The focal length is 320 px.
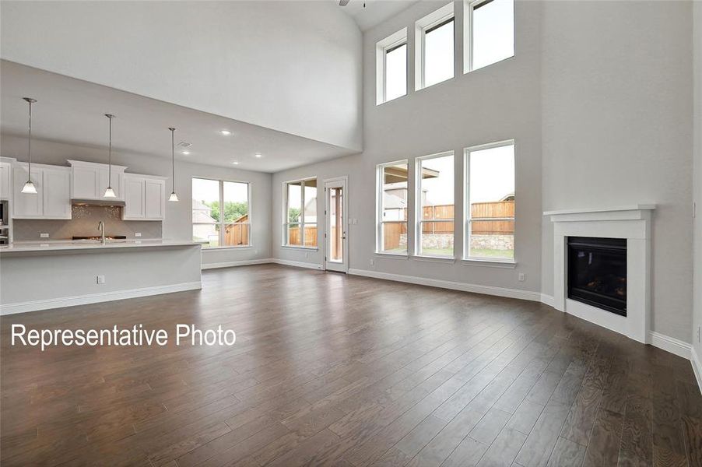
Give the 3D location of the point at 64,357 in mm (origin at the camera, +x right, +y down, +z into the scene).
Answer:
(-2537, 1098, 2805)

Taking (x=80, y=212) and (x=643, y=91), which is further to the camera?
(x=80, y=212)

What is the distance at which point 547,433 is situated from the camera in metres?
1.75

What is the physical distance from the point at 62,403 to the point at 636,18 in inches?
239

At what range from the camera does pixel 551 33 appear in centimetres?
452

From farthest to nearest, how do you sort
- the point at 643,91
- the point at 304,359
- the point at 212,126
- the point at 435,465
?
the point at 212,126 > the point at 643,91 > the point at 304,359 > the point at 435,465

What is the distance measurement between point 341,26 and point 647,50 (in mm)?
5595

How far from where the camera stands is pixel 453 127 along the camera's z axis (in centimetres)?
579

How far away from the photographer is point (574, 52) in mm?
4105

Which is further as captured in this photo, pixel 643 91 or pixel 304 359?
pixel 643 91

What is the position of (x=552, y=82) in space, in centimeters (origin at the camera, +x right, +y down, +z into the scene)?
(285, -214, 448)

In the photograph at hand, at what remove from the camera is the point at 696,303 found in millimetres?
2594

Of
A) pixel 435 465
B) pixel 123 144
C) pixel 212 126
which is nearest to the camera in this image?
pixel 435 465

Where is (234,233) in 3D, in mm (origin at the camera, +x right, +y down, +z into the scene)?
(-3513, -12, 9570)

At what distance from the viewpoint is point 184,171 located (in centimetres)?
841

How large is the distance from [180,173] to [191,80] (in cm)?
439

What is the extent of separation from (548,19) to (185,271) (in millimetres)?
7094

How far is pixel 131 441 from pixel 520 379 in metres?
2.53

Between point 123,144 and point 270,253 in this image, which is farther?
point 270,253

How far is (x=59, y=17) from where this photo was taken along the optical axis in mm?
3533

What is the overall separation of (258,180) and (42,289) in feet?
20.5

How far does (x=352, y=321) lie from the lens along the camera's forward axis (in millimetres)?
3865

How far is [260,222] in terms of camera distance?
32.9 feet
